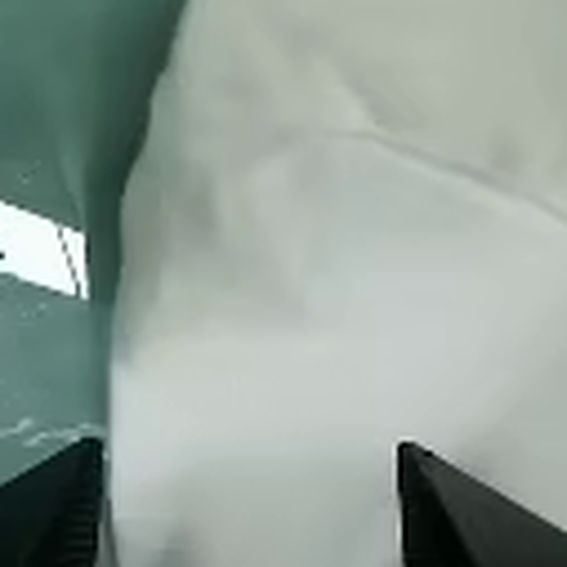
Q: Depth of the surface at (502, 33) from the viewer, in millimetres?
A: 194 millimetres.
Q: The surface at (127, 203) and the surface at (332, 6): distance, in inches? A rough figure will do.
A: 2 inches.
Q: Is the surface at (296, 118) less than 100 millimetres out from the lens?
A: No.
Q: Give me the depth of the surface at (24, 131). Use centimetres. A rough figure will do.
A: 15 centimetres.
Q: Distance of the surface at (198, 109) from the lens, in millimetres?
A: 167 millimetres.
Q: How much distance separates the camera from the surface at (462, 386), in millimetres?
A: 287 millimetres.
